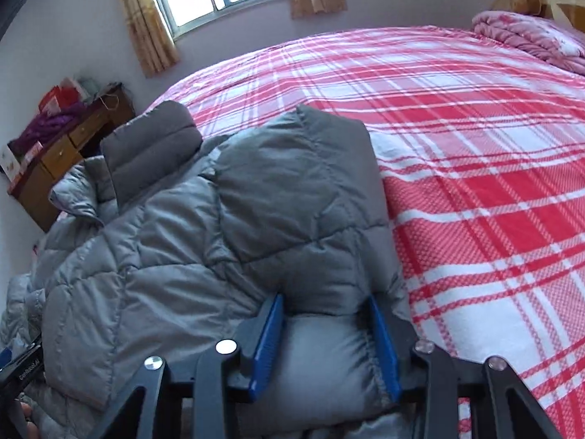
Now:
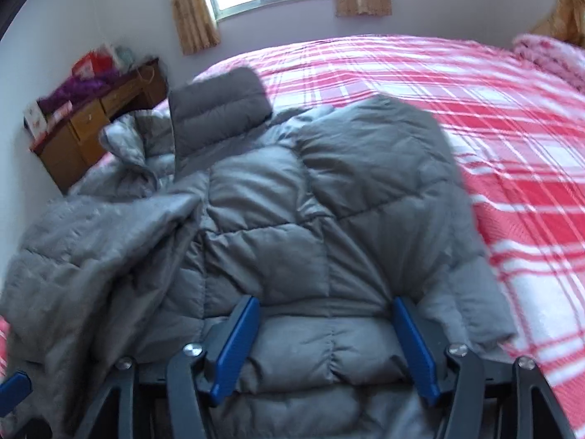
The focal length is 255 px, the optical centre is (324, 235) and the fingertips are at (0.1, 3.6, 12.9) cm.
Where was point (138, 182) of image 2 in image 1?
[91, 231]
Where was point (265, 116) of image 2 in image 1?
[195, 148]
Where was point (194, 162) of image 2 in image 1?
[132, 209]
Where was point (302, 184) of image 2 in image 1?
[211, 223]
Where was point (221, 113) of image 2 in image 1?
[150, 155]
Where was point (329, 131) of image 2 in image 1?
[237, 161]
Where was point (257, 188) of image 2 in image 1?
[171, 227]
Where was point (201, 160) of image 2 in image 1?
[137, 205]
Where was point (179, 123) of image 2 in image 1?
[114, 171]
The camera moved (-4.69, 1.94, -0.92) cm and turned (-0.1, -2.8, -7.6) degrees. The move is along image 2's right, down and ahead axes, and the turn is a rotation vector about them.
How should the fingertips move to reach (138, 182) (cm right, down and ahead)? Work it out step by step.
Match in image 1: (91, 231)
Lens distortion: too large to triangulate
Depth by eye ≈ 20.3 cm
Right of the camera ≈ -18.8 cm
Down from the camera ≈ -5.4 cm
Offset = (right, down, depth) - fingertips = (-18.8, -5.4, 20.3) - (0.1, 3.6, 12.9) = (-18.9, -9.0, 7.4) cm
Between the fingers? no
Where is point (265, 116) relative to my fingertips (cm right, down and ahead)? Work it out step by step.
Match in image 1: (195, 148)
Lens distortion: too large to triangulate
Depth by eye ≈ 23.2 cm
Right of the camera ≈ -6.0 cm
Down from the camera ≈ -12.0 cm
Offset = (right, down, depth) - fingertips = (-6.0, -12.0, 23.2) - (0.1, 3.6, 12.9) = (-6.1, -15.6, 10.3) cm
Between the fingers? no
